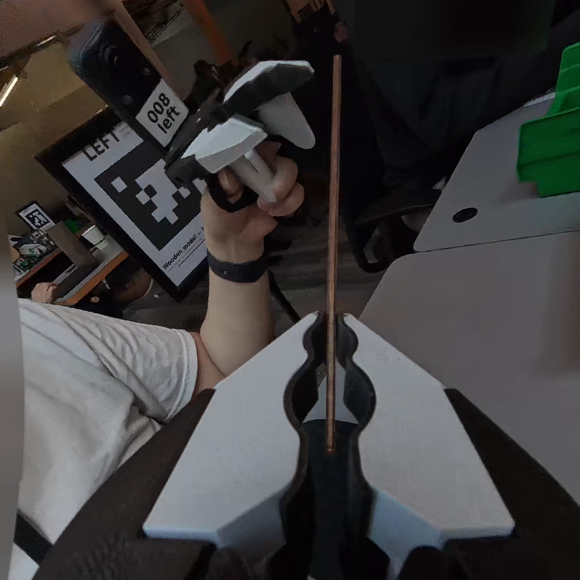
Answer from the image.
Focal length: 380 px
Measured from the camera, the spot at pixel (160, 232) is 79.2 centimetres away.
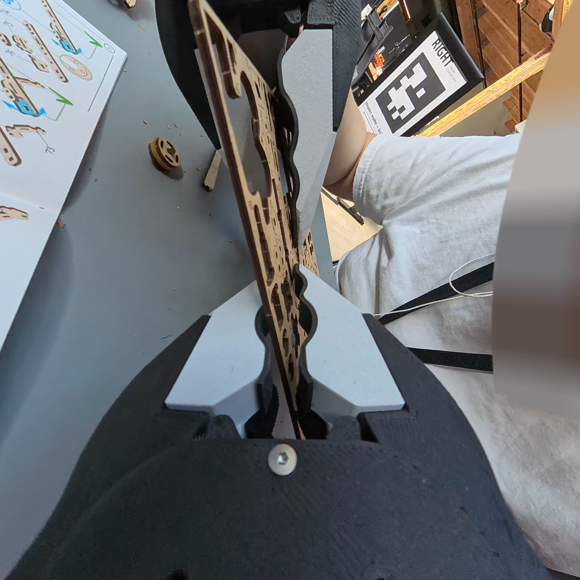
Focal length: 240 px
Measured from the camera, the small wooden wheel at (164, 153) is 16.3 centimetres away.
